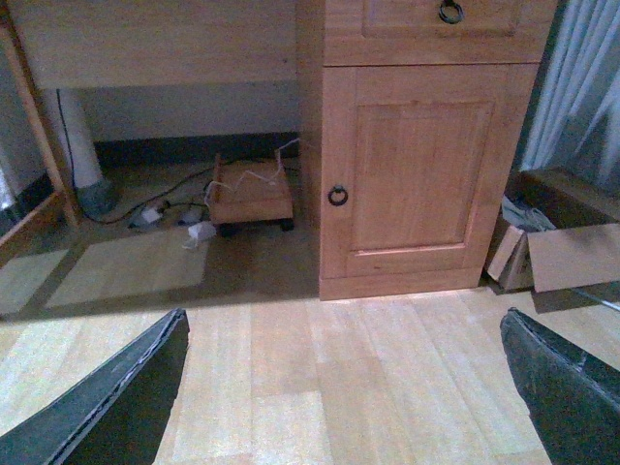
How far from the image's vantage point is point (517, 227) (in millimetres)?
853

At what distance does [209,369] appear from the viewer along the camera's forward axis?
77.5 centimetres

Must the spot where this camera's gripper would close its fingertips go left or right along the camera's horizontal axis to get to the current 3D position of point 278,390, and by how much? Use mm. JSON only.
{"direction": "left", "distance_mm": 68}

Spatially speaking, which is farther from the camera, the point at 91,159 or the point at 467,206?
the point at 91,159

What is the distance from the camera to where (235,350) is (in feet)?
2.692

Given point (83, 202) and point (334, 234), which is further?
point (83, 202)

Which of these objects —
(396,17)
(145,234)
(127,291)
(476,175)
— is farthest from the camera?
(145,234)

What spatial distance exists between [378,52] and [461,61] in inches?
6.21

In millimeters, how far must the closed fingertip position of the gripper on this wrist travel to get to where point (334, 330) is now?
789

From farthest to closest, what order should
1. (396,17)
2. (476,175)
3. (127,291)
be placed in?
(127,291)
(476,175)
(396,17)

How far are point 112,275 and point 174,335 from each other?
1.110 metres

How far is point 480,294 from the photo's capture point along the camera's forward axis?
948 mm

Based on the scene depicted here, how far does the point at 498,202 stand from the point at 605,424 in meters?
0.872

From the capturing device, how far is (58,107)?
112.9 centimetres

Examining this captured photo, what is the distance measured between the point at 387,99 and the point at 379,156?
0.110 m

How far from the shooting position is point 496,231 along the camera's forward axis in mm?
886

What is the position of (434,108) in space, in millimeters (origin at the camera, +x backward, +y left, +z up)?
(-736, -238, 245)

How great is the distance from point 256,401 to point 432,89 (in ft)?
2.182

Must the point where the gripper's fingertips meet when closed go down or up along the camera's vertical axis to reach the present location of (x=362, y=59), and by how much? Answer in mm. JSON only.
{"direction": "up", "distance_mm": 335}

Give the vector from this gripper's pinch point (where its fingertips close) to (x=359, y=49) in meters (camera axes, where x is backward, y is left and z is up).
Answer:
(-0.566, -0.078, 0.348)

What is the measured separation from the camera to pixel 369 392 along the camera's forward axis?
2.356ft

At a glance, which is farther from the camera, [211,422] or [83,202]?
[83,202]

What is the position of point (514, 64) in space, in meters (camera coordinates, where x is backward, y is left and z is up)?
(-0.709, -0.379, 0.321)

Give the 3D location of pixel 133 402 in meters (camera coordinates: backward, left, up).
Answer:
(-0.075, 0.035, -0.032)

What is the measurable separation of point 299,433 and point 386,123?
0.583 meters

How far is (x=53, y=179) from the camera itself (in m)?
1.184

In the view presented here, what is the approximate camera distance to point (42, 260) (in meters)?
1.128
